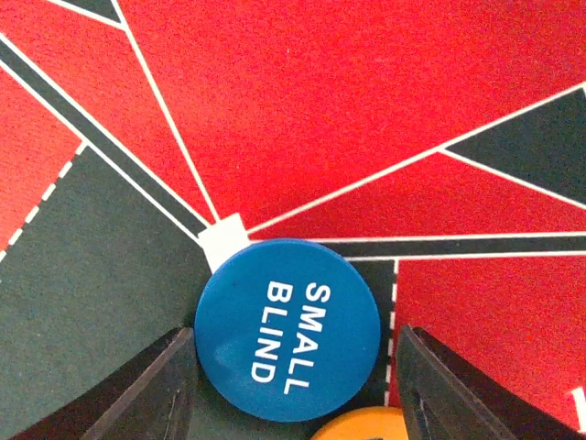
Width across the blue chip, please. 4.6 cm
What's the camera's distance to the blue chip? 8.8 cm
